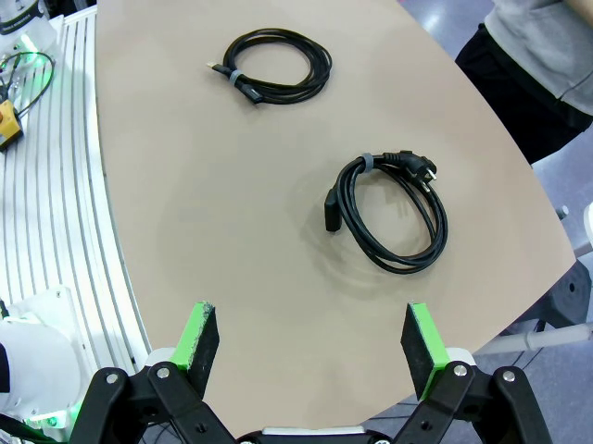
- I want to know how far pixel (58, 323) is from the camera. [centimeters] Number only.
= 41.2
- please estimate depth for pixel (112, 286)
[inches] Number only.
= 18.0
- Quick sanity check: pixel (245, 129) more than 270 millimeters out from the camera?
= Yes.
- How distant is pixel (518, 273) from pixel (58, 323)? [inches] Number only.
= 26.5
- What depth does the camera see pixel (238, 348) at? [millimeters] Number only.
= 318
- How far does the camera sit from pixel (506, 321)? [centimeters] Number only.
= 36.1
